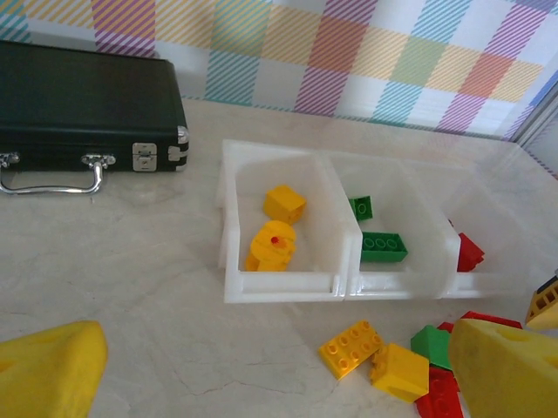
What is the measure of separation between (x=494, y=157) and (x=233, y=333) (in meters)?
0.71

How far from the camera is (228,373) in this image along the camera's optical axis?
0.29m

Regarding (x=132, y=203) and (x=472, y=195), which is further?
(x=472, y=195)

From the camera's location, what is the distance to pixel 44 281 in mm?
308

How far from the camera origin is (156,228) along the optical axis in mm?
382

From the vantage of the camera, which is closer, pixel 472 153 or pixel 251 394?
pixel 251 394

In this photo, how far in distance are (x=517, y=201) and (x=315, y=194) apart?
18.18 inches

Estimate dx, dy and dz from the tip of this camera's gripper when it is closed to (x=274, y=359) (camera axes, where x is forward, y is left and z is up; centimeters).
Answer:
(21.8, 0.1, -10.1)

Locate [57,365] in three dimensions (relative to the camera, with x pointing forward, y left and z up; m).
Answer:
(0.074, 0.047, -0.034)

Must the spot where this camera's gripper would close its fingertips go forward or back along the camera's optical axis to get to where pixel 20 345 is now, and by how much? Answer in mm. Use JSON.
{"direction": "back", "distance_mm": 18}

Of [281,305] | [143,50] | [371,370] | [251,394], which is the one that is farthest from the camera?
[143,50]

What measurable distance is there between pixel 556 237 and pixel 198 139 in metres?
0.61

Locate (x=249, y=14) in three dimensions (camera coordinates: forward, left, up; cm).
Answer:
(54.2, 3.8, 31.3)

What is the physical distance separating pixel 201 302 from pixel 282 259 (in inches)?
3.54

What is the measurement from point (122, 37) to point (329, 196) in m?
0.42

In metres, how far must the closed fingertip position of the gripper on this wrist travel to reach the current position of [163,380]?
0.23

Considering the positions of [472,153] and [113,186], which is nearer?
[113,186]

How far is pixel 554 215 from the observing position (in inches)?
24.45

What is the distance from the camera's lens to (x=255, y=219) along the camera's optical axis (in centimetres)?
42.3

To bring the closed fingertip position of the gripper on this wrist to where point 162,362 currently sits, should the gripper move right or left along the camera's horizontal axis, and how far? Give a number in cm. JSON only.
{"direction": "left", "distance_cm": 9.4}

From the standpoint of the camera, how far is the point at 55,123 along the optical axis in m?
0.36

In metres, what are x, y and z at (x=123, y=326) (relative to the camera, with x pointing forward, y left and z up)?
(0.297, 0.132, -0.101)

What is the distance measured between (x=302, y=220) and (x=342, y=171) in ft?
0.29

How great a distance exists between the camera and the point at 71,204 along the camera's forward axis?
1.233ft

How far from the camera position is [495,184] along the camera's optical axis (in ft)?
2.13

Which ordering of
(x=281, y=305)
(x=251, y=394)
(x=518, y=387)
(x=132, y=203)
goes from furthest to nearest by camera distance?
(x=132, y=203) → (x=281, y=305) → (x=251, y=394) → (x=518, y=387)

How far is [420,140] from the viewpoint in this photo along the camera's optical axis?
70.5 centimetres
